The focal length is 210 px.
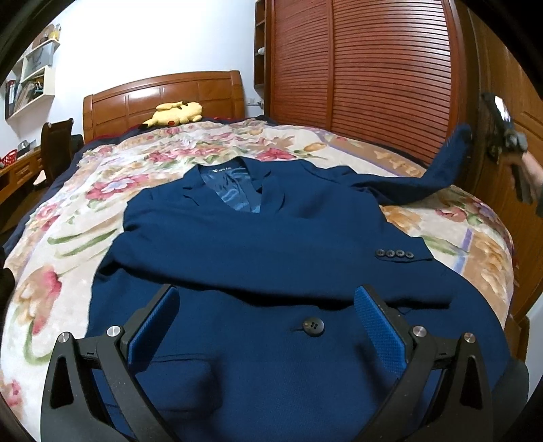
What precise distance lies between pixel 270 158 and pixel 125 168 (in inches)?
21.15

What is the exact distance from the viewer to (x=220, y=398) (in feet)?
0.36

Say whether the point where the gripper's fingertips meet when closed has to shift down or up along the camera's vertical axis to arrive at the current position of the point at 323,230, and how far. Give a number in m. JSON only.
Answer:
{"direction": "up", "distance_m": 0.033}

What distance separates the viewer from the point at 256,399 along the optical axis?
0.11 m

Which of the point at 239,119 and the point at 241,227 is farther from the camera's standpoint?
the point at 239,119

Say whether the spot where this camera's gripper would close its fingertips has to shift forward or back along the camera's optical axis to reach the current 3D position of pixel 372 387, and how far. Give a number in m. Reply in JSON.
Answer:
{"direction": "back", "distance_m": 0.022}

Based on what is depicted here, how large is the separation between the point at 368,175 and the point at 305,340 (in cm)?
37.8

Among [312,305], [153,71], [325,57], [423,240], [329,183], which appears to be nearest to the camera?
[312,305]

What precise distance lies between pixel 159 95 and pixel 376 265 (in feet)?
5.88

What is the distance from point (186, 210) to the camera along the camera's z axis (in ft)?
1.05

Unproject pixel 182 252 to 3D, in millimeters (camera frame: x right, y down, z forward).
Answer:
(-97, 27, 231)

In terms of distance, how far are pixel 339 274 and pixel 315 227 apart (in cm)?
9.6

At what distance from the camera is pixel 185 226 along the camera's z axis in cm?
27.2

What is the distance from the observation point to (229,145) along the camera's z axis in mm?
794

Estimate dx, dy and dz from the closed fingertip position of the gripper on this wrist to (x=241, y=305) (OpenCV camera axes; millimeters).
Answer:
(-23, 36, 55)

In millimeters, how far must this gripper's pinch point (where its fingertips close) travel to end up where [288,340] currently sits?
62

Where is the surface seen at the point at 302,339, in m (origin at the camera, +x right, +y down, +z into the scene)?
(0.029, 0.089, 0.151)

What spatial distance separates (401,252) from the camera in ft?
0.76

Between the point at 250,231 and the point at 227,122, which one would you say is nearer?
the point at 250,231

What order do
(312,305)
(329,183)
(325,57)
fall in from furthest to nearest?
(325,57)
(329,183)
(312,305)

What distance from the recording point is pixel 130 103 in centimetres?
116.7

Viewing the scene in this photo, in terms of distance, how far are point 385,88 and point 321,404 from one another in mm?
990

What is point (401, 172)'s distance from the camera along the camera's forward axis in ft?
1.64

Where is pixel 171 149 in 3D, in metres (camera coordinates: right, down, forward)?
(-0.420, -0.350, 0.815)

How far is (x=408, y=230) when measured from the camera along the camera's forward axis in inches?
12.06

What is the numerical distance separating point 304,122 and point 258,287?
1218 millimetres

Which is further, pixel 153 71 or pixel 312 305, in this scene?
pixel 153 71
